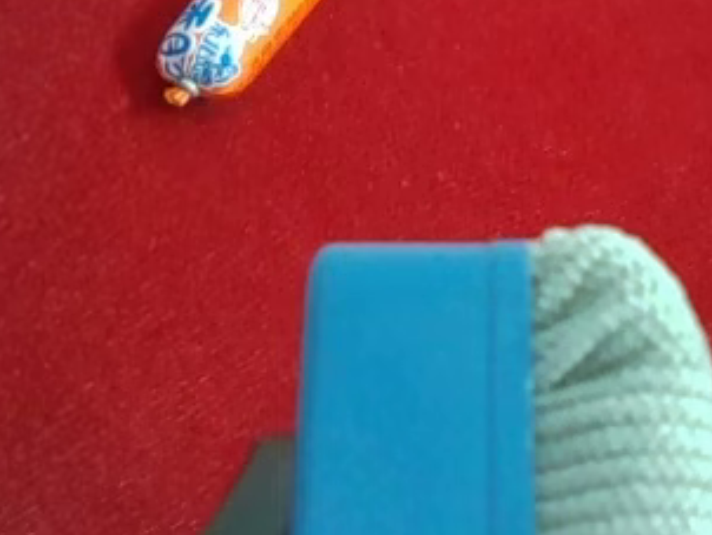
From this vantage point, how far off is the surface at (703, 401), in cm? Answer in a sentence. Seen from the camera, the surface at (703, 401) lies at a depth of 8.5 centimeters.
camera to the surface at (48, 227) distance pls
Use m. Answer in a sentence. The z-distance from the camera to the surface at (48, 227) is 0.399 meters.
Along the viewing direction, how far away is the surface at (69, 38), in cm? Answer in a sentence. The estimated depth of the surface at (69, 38) from the camera is 42.3 centimeters.
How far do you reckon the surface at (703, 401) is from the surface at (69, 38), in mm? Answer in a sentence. The direct distance between the surface at (703, 401) and the surface at (69, 38) works out to 361 millimeters.
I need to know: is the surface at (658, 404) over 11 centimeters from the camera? no
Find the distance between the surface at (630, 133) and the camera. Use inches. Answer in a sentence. The surface at (630, 133) lies at roughly 19.6 inches from the camera.
